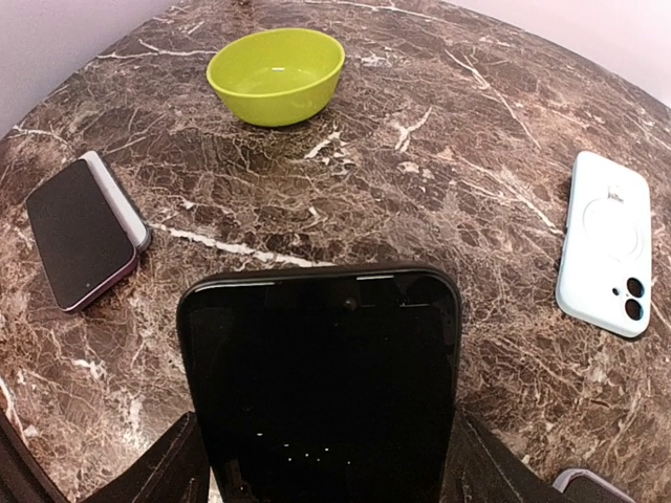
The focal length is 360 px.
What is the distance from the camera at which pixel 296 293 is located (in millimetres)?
86

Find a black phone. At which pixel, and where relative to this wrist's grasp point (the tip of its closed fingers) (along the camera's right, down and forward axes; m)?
[320,367], offset (-0.002, -0.023, -0.006)

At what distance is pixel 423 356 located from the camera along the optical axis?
8.7 cm

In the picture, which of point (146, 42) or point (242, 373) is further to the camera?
point (146, 42)

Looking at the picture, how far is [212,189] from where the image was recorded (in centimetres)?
26.0

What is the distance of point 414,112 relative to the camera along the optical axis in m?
0.296

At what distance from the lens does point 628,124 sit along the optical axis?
30.2cm

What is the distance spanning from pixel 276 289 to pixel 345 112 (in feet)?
0.821

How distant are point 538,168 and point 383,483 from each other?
276mm

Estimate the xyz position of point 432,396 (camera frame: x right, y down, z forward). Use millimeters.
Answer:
(28, 38, 88)

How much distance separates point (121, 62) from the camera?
1.258ft

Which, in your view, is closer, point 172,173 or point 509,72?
point 172,173

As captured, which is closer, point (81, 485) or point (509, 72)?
point (81, 485)

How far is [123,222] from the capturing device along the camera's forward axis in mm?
235

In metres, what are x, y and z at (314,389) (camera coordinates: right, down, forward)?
(-0.003, 0.035, 0.088)

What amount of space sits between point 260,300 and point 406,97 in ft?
0.933

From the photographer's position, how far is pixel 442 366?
87 mm
